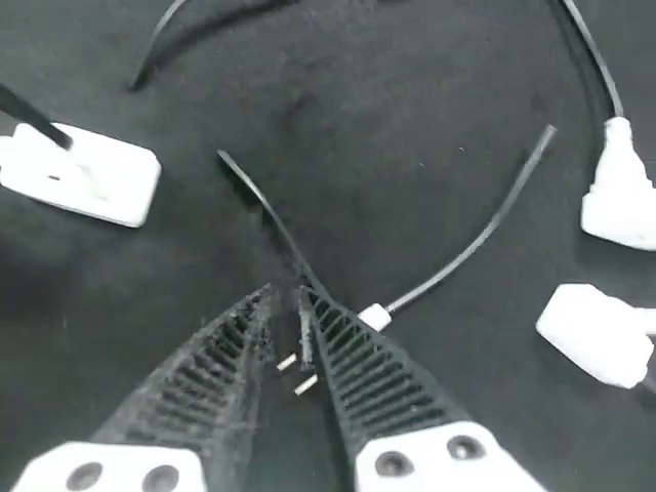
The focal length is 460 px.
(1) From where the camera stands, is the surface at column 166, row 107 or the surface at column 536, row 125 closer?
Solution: The surface at column 166, row 107.
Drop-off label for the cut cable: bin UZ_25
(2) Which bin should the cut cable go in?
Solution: Bin UZ_25
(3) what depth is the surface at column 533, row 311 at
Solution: 23.1 cm.
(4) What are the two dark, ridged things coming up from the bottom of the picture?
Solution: They are the fingers of the gripper.
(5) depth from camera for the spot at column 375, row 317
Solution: 20.7 cm.
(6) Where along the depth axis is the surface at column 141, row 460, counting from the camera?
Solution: 7.3 cm.
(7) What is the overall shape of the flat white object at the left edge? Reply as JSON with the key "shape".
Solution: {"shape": "rectangular with rounded corners"}
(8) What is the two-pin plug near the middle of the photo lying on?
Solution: It is lying on a dark, nearly black surface.
